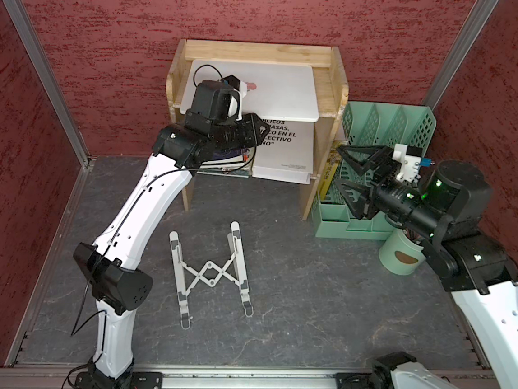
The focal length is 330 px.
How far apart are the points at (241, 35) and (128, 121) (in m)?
0.49
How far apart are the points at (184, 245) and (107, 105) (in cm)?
53.2
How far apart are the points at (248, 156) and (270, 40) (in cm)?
32.8
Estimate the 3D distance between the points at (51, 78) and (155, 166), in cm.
69.5
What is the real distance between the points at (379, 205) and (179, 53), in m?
0.57
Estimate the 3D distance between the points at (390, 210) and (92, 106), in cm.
96.8
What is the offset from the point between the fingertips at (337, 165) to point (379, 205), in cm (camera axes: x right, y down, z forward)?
4.5, 7.1, -7.5
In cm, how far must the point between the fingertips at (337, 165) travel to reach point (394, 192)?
12.2
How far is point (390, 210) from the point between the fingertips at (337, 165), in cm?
13.2
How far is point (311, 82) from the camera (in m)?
0.79
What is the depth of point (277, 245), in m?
1.00
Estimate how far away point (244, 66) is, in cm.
83.3
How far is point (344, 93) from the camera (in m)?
0.71
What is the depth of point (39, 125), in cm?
97.7
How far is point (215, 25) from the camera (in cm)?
88.2
